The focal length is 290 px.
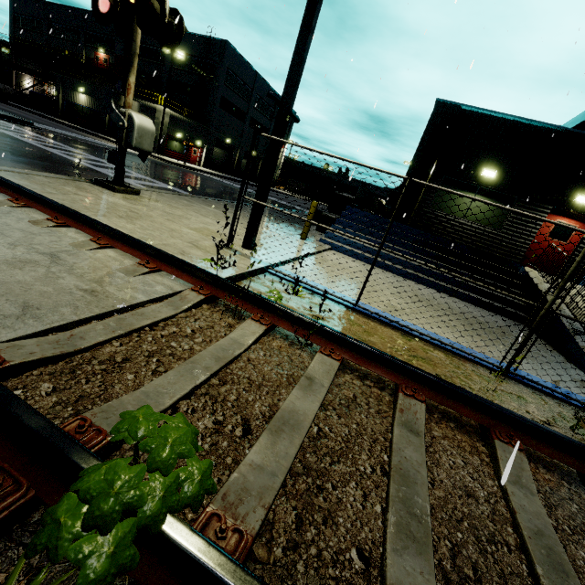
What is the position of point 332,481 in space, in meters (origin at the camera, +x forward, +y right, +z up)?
(1.65, 0.22, -1.06)

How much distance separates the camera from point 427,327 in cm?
508

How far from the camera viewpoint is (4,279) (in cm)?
232

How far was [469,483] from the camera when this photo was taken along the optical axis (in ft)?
6.39

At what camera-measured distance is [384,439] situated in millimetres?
2105

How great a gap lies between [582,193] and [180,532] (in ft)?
52.7

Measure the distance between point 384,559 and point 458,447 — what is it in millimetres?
1309

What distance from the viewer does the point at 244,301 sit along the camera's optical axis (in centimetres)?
311

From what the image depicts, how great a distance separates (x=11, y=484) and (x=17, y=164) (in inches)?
373

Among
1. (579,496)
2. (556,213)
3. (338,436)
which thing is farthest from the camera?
(556,213)

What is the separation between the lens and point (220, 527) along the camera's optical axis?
3.59 ft

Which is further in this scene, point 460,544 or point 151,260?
point 151,260

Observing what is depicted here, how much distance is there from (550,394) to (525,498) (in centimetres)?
301

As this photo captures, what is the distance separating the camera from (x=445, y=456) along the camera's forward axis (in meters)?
2.12

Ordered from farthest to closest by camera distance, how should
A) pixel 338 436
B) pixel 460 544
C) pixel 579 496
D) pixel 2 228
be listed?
pixel 2 228
pixel 579 496
pixel 338 436
pixel 460 544

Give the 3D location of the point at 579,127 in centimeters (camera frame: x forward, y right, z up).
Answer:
(1758, 1722, 992)

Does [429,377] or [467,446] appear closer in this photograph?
[467,446]

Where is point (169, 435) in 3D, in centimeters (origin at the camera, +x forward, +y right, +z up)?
(100, -42, -49)

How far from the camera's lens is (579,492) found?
7.28 feet

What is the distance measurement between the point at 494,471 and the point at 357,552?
1432mm

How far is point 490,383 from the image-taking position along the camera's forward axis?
3.84 metres

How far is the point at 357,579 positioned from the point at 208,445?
90 cm
